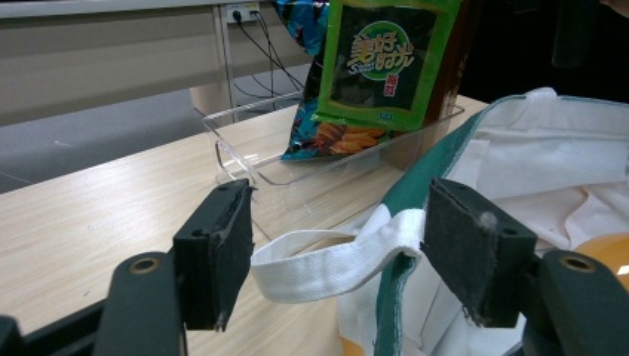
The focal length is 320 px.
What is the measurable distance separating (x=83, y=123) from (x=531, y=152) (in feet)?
4.739

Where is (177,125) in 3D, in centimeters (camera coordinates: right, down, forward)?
(-62.9, -24.3, 147.5)

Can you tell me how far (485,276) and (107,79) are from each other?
2.798 feet

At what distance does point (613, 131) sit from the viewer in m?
0.259

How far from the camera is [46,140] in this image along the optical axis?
1.160m

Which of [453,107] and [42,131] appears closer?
[453,107]

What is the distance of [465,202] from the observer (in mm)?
83

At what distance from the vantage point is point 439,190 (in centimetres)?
9.2

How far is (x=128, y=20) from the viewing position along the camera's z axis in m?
0.696

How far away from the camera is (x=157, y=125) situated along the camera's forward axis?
1413 mm

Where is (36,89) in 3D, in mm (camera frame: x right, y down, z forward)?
(-564, -180, 649)

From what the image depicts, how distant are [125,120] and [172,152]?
3.179ft

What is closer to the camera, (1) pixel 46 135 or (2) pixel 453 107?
(2) pixel 453 107

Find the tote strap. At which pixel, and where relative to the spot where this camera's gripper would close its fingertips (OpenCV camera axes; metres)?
(327, 263), offset (-0.004, 0.031, 0.033)

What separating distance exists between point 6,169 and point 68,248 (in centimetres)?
106.3

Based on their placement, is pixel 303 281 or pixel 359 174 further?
pixel 359 174

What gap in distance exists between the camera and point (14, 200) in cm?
50.3

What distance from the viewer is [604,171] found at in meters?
0.269
